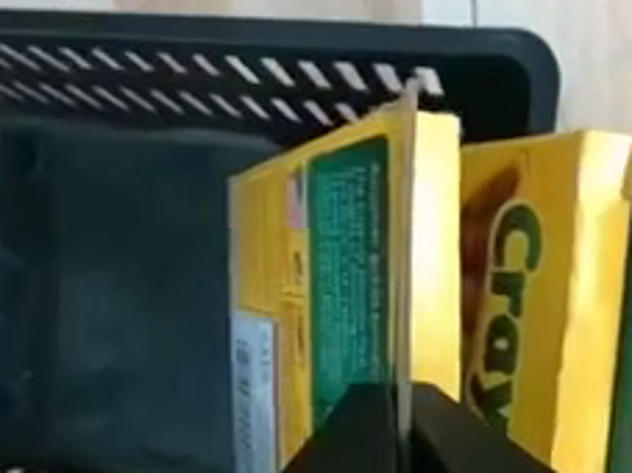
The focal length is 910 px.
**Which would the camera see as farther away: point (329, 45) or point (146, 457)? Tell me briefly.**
Of point (329, 45) and point (146, 457), the one farther from the camera is point (146, 457).

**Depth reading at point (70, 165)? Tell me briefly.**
From the viewpoint of this photo, point (70, 165) is 22.5 centimeters away.

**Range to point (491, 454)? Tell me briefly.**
The camera sees point (491, 454) at a depth of 8.5 centimeters.

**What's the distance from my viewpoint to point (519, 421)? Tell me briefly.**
Measured from the camera, point (519, 421) is 11.6 centimeters away.

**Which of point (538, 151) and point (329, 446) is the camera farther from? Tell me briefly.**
Comparing how far point (538, 151) and point (329, 446) are from the camera, the farther is point (538, 151).

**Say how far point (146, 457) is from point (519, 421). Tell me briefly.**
From point (146, 457) to point (519, 421) it is 12.5 centimeters.

